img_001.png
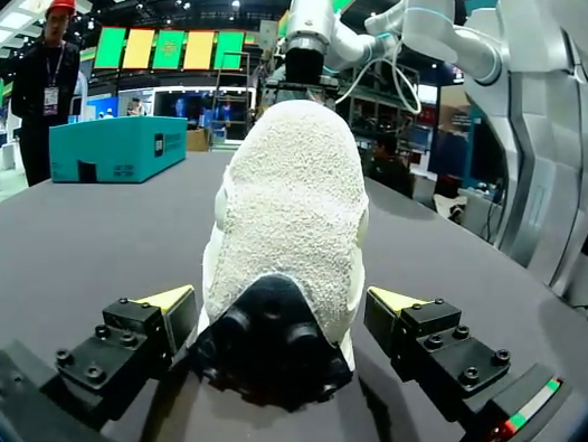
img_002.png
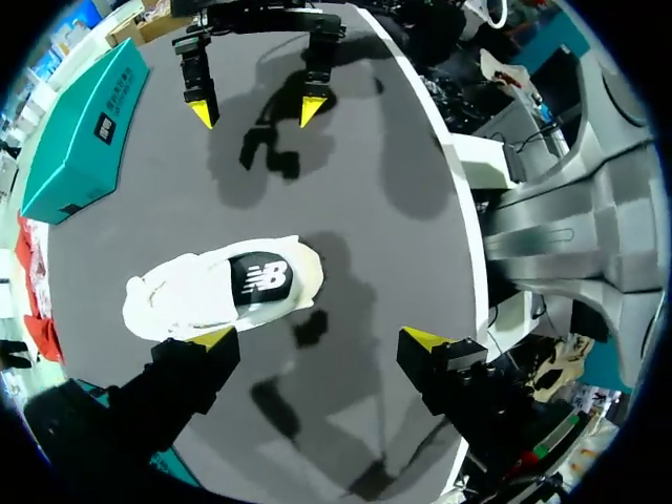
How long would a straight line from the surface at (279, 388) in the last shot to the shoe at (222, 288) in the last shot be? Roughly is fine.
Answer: 0.2 metres
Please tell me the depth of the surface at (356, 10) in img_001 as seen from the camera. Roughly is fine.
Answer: 3.3 metres
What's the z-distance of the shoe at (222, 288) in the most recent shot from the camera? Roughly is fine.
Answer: 0.2 metres
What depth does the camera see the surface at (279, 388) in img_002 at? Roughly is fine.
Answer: 0.3 metres
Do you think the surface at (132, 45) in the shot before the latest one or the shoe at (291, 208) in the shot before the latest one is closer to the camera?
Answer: the shoe at (291, 208) in the shot before the latest one
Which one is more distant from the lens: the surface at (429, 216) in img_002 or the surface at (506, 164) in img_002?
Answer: the surface at (506, 164) in img_002
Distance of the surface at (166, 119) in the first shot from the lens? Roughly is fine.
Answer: 0.5 metres
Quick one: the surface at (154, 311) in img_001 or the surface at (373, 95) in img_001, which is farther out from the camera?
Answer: the surface at (373, 95) in img_001
